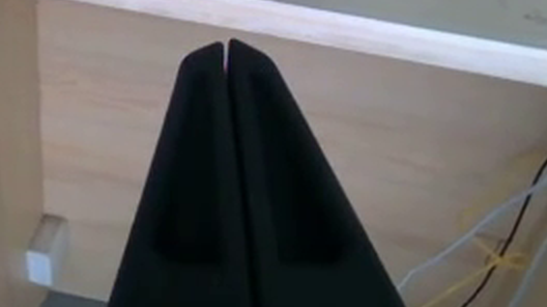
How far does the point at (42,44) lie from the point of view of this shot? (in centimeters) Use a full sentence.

The camera sees the point at (42,44) at a depth of 82 centimetres.

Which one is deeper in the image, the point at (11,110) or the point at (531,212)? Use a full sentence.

From the camera's viewpoint, the farther of the point at (531,212) and the point at (11,110) is the point at (531,212).

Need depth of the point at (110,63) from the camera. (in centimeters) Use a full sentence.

The estimated depth of the point at (110,63) from the camera is 84 centimetres.

